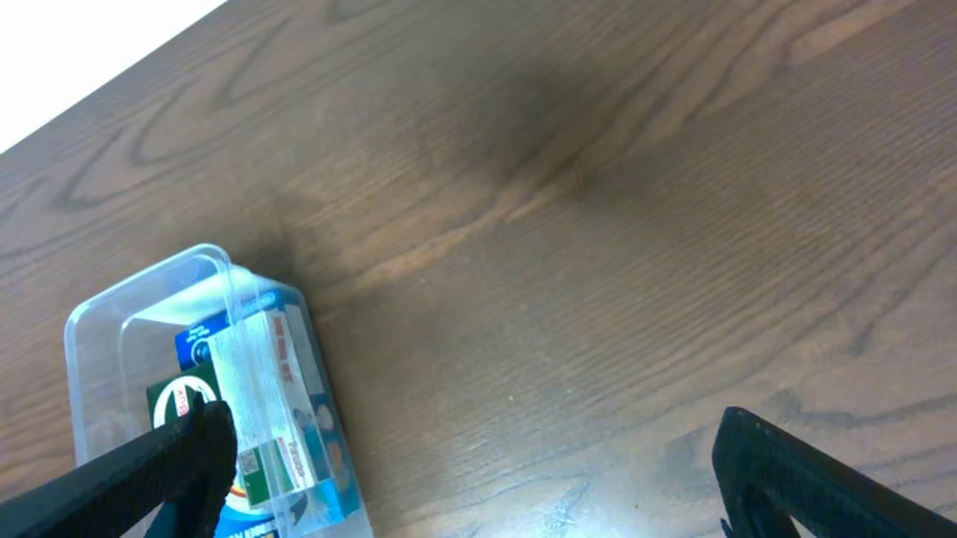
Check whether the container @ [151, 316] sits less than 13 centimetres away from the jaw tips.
no
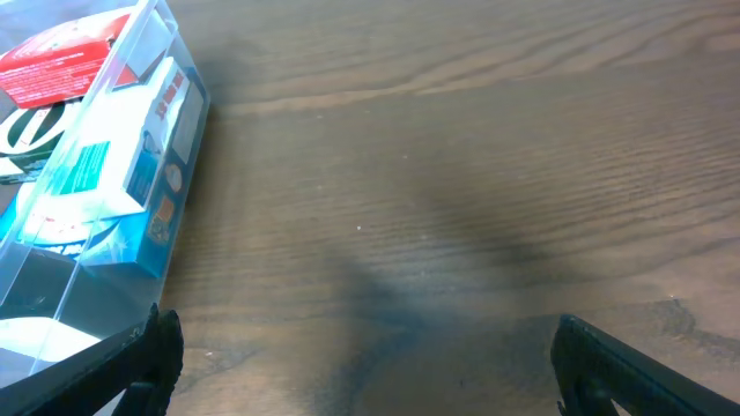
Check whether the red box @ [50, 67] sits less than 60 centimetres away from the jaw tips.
yes
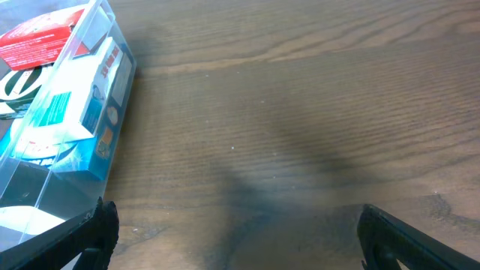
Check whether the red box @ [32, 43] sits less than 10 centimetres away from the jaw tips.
no
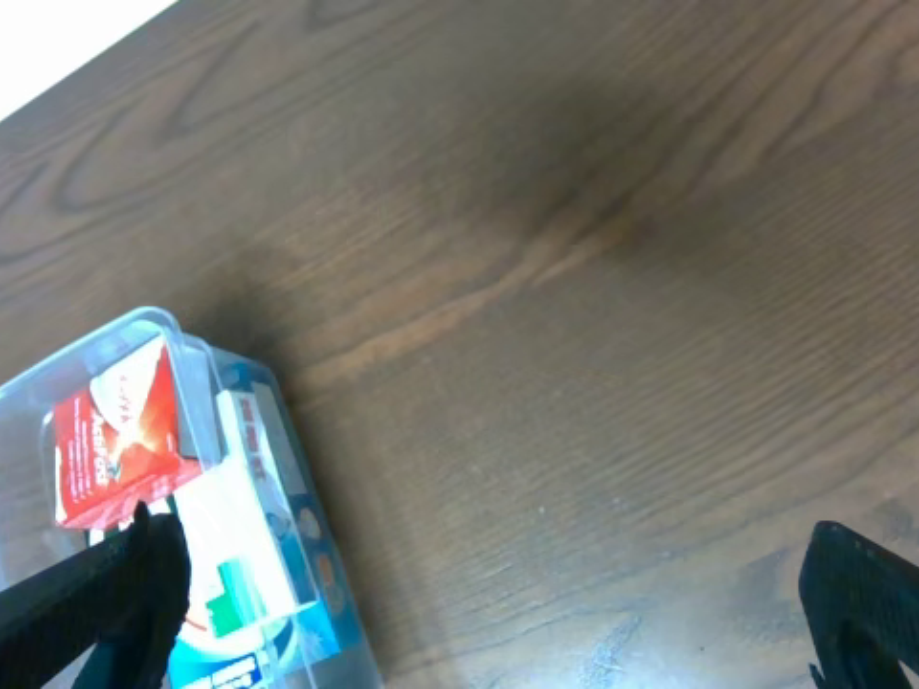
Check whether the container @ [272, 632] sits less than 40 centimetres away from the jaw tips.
yes
